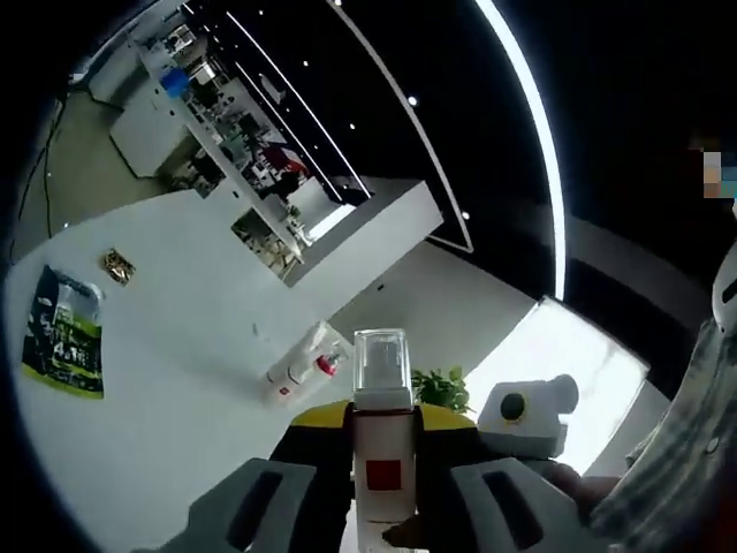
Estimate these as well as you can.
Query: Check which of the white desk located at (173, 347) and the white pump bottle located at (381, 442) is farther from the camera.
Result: the white desk
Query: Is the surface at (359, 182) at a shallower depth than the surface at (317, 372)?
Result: nope
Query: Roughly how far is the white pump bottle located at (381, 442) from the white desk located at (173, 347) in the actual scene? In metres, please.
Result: roughly 0.34 meters
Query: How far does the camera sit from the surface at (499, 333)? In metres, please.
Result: roughly 2.57 meters
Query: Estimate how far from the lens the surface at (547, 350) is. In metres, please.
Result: roughly 2.15 meters
